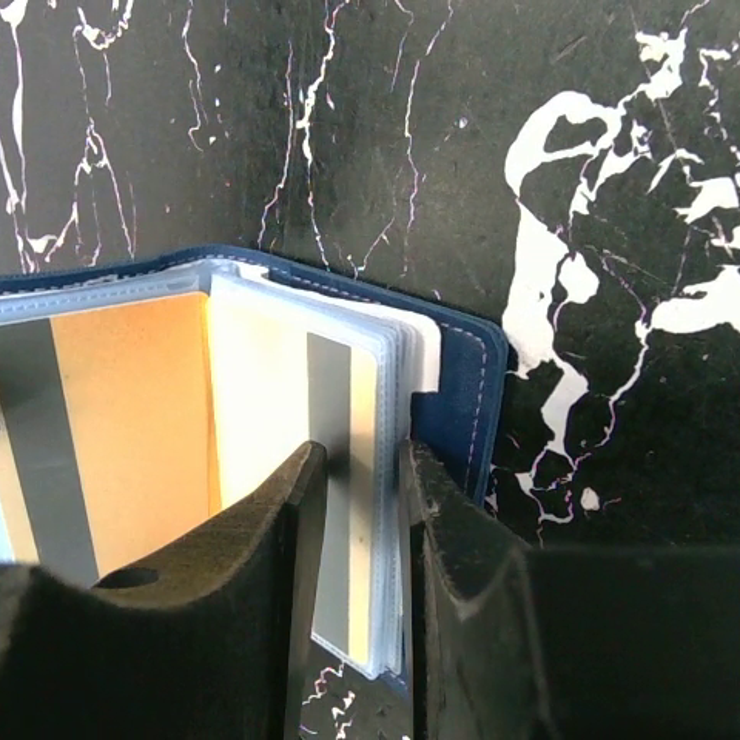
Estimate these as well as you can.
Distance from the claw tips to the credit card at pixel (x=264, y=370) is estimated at 3.1cm.
